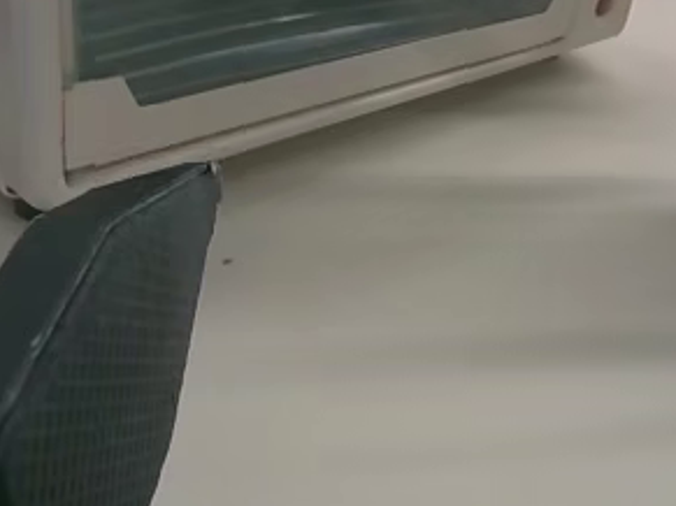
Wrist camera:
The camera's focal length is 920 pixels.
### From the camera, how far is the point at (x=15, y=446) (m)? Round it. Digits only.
0.06

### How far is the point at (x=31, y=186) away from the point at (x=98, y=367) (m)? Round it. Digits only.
0.21

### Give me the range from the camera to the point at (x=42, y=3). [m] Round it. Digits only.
0.24

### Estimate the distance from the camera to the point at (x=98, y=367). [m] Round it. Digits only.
0.07

